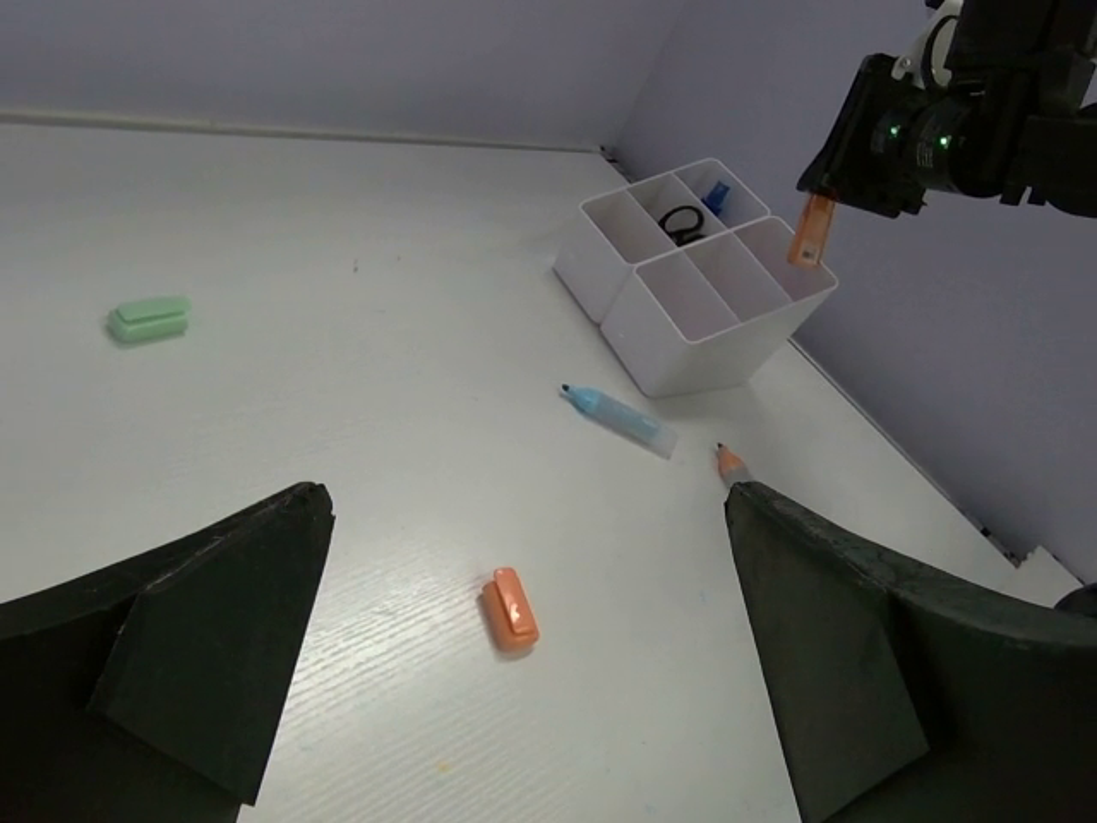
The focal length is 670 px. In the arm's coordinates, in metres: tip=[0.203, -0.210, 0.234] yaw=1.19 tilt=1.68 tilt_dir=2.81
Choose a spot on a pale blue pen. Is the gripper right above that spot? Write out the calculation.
Pale blue pen: pixel (595, 403)
Spot straight below the gripper: (347, 800)
Gap right in the image ≈ 0.131 m
Gap up in the image ≈ 0.298 m
Image right, in the arm's axes = (cos(yaw), sin(yaw)) = (cos(1.19), sin(1.19)) = (0.372, 0.928)
Image up, in the arm's axes = (-sin(yaw), cos(yaw)) = (-0.928, 0.372)
Move = gap right × image right + gap up × image up = 0.131 × (0.372, 0.928) + 0.298 × (-0.928, 0.372) = (-0.228, 0.232) m
Goal = tip + move = (0.203, -0.210) + (-0.228, 0.232) = (-0.025, 0.022) m
Length of the move = √((-0.228)² + 0.232²) = 0.325 m
Lined up (within 0.02 m)? 0.325 ≥ 0.02, so no
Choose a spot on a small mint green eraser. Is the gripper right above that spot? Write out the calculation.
Small mint green eraser: pixel (139, 321)
Spot straight below the gripper: (347, 800)
Gap right in the image ≈ -0.182 m
Gap up in the image ≈ 0.239 m
Image right, in the arm's axes = (cos(yaw), sin(yaw)) = (cos(1.19), sin(1.19)) = (0.372, 0.928)
Image up, in the arm's axes = (-sin(yaw), cos(yaw)) = (-0.928, 0.372)
Move = gap right × image right + gap up × image up = -0.182 × (0.372, 0.928) + 0.239 × (-0.928, 0.372) = (-0.289, -0.080) m
Goal = tip + move = (0.203, -0.210) + (-0.289, -0.080) = (-0.086, -0.290) m
Length of the move = √((-0.289)² + (-0.080)²) = 0.300 m
Lined up (within 0.02 m)? 0.300 ≥ 0.02, so no
